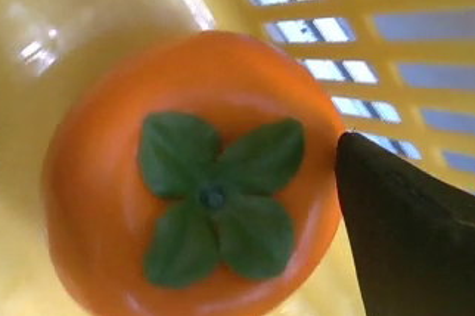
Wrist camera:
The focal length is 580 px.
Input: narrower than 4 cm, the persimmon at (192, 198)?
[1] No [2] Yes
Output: 1
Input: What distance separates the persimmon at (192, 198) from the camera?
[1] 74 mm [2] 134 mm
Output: 2
